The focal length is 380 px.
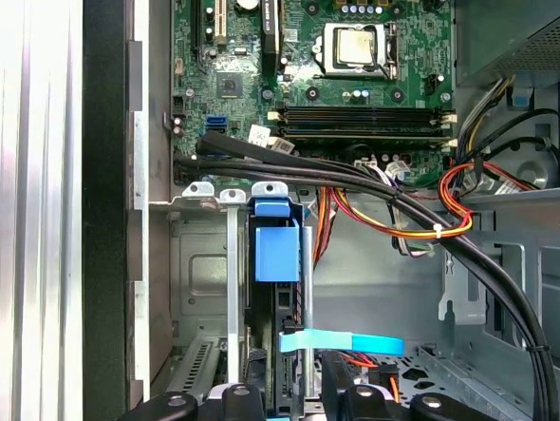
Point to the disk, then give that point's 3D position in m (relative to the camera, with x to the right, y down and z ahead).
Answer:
(274, 317), at (-0.003, 0.053, 0.185)

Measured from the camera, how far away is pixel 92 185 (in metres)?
0.160

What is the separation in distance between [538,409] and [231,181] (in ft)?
0.844

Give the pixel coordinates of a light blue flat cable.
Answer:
(341, 342)

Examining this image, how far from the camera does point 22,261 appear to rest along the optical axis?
32.2 cm

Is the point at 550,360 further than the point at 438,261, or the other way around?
the point at 438,261

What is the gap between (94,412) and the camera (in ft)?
0.514

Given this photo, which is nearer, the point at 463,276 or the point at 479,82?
the point at 463,276

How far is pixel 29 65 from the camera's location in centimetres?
32.9

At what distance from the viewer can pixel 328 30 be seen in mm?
326

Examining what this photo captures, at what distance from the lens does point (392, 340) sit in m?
0.182

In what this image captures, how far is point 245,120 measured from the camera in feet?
1.064

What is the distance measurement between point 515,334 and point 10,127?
1.563 feet

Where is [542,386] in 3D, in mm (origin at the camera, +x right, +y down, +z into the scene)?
(145, 97, 206)

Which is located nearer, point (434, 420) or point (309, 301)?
point (434, 420)

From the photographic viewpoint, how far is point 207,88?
323 mm

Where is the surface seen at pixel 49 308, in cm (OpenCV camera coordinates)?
(-20.2, 8.6, 32.2)

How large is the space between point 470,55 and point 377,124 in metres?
0.100

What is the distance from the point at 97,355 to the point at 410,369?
0.247 meters
